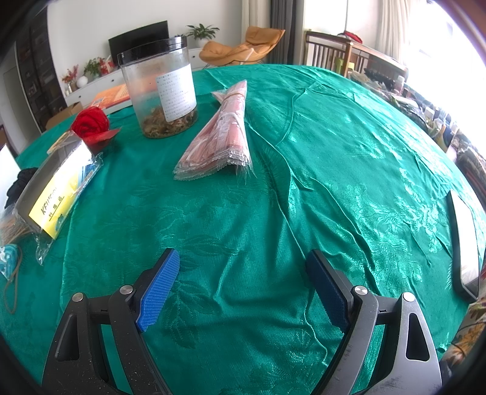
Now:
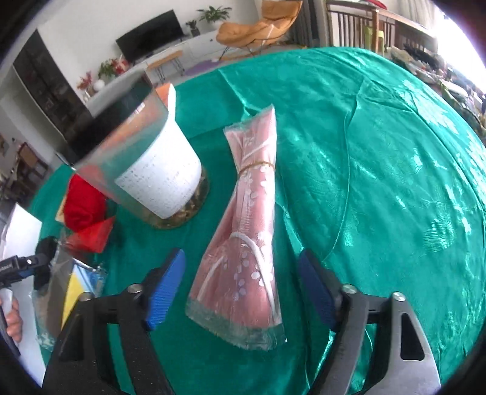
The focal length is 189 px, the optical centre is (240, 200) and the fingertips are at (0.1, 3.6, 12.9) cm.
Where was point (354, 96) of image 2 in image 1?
[304, 88]
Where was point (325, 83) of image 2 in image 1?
[284, 82]
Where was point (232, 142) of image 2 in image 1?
[217, 95]
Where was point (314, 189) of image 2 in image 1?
[269, 117]
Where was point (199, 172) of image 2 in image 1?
[195, 102]
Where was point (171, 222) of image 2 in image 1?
[170, 128]
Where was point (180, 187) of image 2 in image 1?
[186, 101]
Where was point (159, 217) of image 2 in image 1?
[165, 120]
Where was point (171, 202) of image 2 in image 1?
[177, 109]
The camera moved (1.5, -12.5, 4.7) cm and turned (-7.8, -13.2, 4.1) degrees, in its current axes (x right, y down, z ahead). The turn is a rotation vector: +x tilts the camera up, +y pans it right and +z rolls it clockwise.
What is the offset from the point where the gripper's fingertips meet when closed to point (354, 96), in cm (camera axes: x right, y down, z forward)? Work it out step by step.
Match in image 1: (304, 88)
Lens distortion: too large to triangulate
Estimated depth ≈ 19.3 cm
Right of the camera ≈ 15.5 cm
Down from the camera ≈ -14.2 cm
Offset = (right, down, depth) - fingertips = (15.5, -14.2, 19.3) - (0.1, 3.6, 12.9) = (15.4, -17.8, 6.4) cm
Between the fingers? no
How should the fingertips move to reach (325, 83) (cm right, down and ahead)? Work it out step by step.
Match in image 1: (284, 82)
Lens distortion: too large to triangulate
Estimated depth ≈ 22.2 cm
Right of the camera ≈ 12.7 cm
Down from the camera ≈ -17.6 cm
Offset = (right, down, depth) - fingertips = (12.7, -17.6, 22.2) - (0.1, 3.6, 12.9) = (12.6, -21.2, 9.3) cm
Between the fingers? no
